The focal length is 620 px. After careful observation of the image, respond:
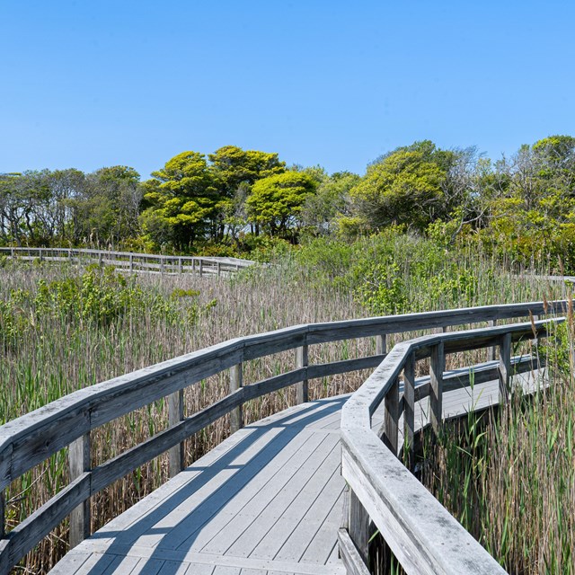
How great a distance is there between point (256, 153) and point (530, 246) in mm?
27195

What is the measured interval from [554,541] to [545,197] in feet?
68.8

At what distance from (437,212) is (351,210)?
3684mm

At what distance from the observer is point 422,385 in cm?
425

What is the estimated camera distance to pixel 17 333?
6.70m

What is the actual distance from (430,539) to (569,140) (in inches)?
1524

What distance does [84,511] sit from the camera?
2.76 metres

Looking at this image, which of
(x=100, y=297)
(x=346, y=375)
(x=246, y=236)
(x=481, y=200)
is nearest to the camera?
(x=346, y=375)

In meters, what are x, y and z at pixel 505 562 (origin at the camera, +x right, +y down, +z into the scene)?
(0.90, 1.14, 2.58)

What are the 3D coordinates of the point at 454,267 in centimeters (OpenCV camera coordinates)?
(273, -33, 1023)

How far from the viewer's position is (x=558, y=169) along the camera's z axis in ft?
94.7

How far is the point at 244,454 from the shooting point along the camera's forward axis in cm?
385

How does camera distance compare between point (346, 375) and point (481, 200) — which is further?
point (481, 200)

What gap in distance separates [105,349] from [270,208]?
28.7 metres

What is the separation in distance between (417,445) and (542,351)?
2.08 metres

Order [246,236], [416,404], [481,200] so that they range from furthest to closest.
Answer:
[246,236] → [481,200] → [416,404]

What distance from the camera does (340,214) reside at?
91.6ft

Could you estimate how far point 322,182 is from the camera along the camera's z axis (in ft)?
119

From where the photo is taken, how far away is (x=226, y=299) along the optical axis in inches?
351

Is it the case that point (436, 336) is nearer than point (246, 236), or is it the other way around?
point (436, 336)

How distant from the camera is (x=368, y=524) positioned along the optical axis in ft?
7.79

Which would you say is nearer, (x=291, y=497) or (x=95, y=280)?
(x=291, y=497)

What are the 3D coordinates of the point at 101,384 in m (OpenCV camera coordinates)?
(-0.86, 0.45, 2.91)
